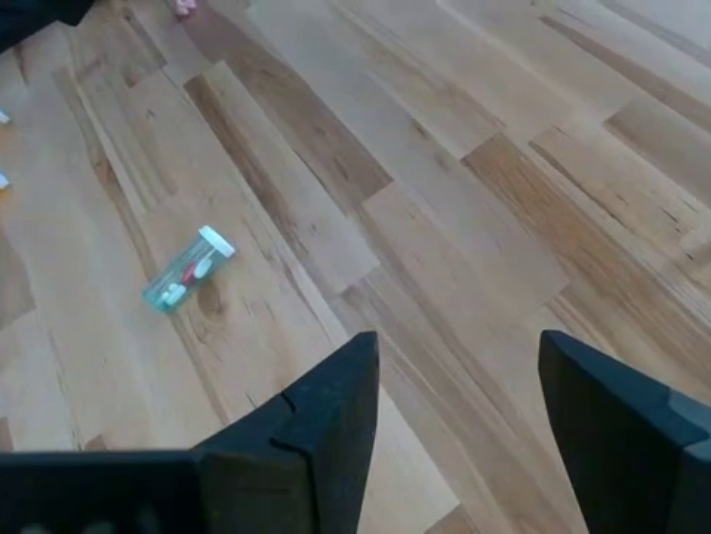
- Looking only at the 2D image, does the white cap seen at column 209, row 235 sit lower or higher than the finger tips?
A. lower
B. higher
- B
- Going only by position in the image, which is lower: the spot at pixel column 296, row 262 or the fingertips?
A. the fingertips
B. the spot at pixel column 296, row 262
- A
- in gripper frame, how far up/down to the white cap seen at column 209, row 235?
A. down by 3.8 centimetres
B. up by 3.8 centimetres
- A
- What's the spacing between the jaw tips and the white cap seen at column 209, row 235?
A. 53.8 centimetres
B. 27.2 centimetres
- B
